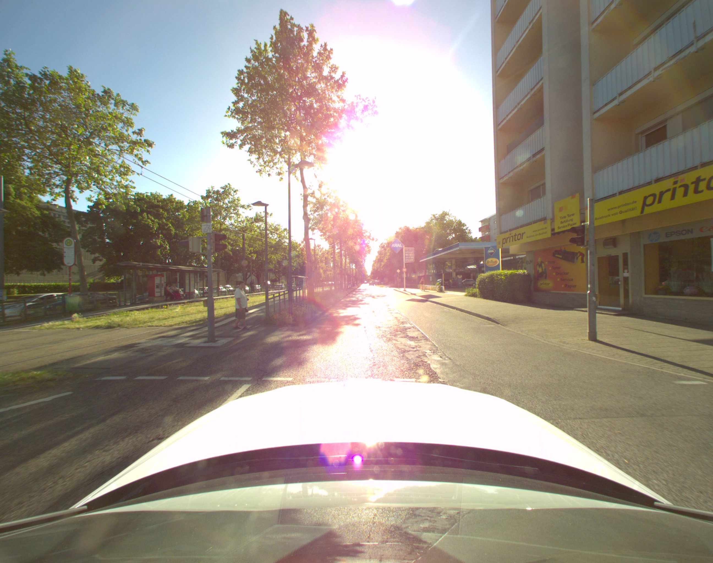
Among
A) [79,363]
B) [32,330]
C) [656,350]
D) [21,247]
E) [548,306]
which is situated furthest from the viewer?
[21,247]

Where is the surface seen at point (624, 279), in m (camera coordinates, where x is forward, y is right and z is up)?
(10.95, 10.78, 0.01)

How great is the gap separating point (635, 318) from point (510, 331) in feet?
14.6

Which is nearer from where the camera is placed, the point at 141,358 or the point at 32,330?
the point at 141,358

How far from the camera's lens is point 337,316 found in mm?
11577

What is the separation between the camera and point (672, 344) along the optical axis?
233 inches

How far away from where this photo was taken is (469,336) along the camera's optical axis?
7.33 metres

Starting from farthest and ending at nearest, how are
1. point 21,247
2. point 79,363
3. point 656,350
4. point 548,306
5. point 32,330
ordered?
point 21,247 → point 548,306 → point 32,330 → point 656,350 → point 79,363

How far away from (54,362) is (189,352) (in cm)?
218

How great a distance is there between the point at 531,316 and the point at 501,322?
1434 mm

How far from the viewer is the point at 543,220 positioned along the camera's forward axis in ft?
37.9

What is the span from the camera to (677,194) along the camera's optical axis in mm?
6714

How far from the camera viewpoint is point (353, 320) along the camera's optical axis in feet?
33.5

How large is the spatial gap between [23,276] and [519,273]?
63446mm

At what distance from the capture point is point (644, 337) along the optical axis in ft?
21.5

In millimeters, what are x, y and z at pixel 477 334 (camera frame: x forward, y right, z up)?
(7576, 3282, -1529)

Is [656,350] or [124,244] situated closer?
[656,350]

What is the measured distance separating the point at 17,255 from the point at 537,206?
4709 cm

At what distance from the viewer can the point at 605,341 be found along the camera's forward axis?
6.49 m

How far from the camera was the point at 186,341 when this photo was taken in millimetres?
6849

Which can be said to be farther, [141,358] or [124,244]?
[124,244]

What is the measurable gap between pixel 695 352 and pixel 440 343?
193 inches

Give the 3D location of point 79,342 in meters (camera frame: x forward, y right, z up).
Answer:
(6.91, -7.31, -1.60)
